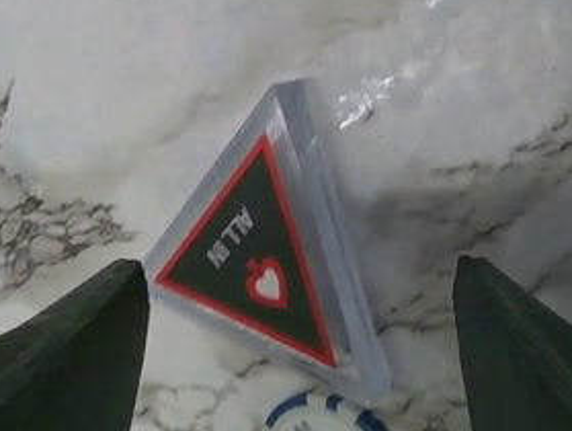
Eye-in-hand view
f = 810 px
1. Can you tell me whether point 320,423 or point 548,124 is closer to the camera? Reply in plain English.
Point 548,124, it seems.
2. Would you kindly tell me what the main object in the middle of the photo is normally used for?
It is normally used in poker to show that a player has bet all of their chips.
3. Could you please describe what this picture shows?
A clear triangular block with a dark, red-bordered face reading "ALL IN" lies on a marble-patterned surface between two dark gripper fingers, with part of a blue and white round object at the bottom edge.
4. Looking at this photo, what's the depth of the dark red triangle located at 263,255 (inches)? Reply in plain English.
The depth is 7.1 inches.
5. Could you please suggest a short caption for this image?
A triangular "ALL IN" marker on a marble-patterned surface.
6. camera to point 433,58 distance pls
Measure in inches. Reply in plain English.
The depth is 6.2 inches.
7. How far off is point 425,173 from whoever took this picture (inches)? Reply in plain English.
Maybe 6.4 inches.
